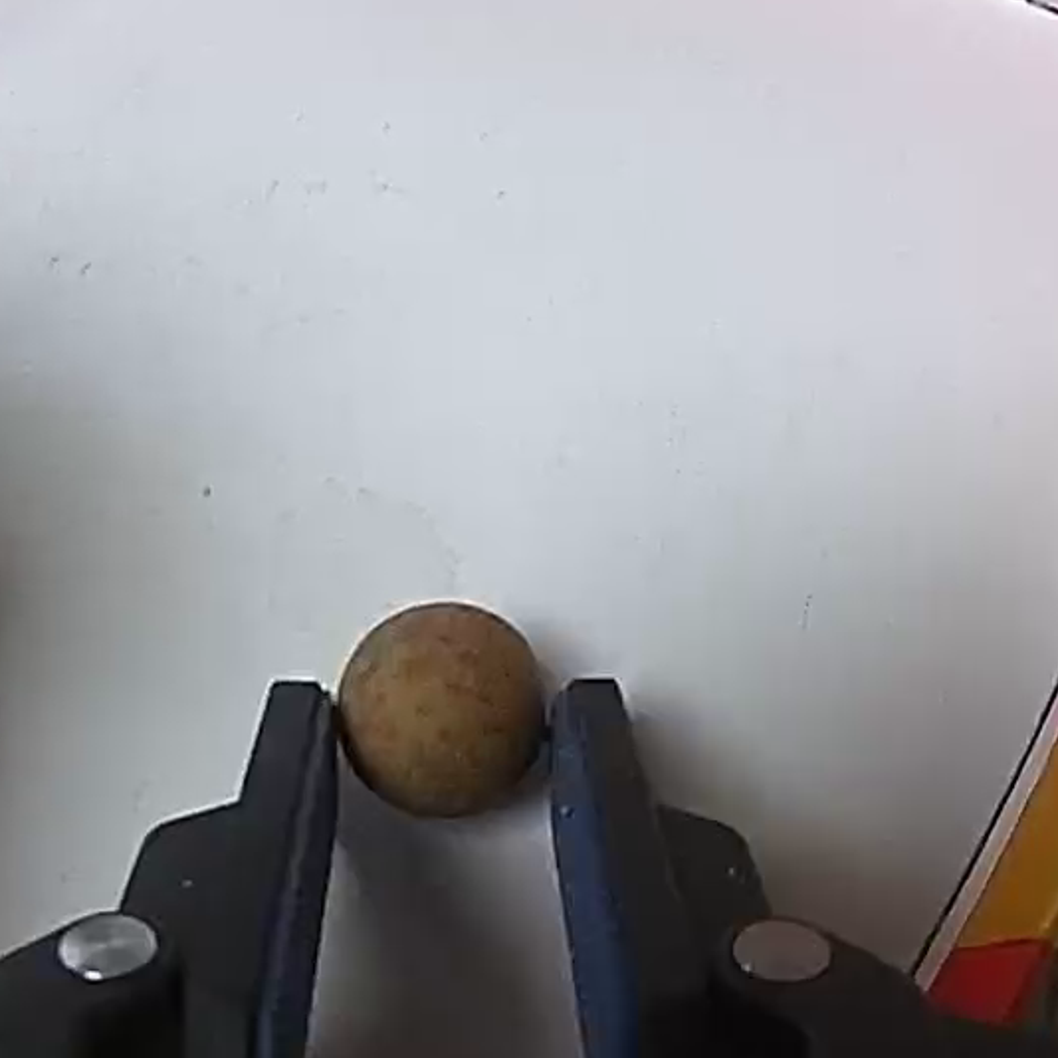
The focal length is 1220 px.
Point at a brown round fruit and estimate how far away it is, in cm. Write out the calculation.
Pixel: (442, 704)
Opposite edges: (431, 606), (452, 815)
Apparent size = √((452 - 431)² + (815 - 606)²) = 210 px
True size ≈ 2.1 cm
Depth = focal length × true size / apparent size = 1220 × 2.1 / 210 = 12.2 cm
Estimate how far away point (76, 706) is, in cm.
14.2
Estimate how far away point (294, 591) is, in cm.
14.5
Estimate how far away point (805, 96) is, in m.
0.175
